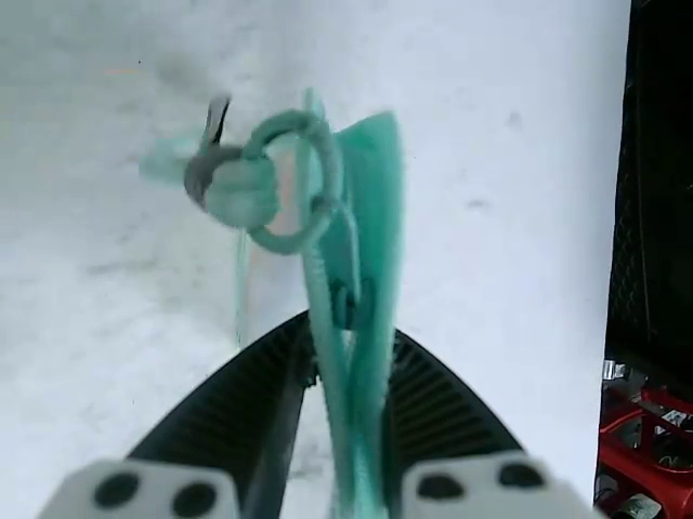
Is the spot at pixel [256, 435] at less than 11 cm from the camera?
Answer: yes
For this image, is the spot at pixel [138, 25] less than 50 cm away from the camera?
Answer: yes
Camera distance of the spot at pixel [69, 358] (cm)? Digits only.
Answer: 25.5
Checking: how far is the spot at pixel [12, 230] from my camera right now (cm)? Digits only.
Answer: 23.3
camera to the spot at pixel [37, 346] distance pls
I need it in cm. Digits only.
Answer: 24.7
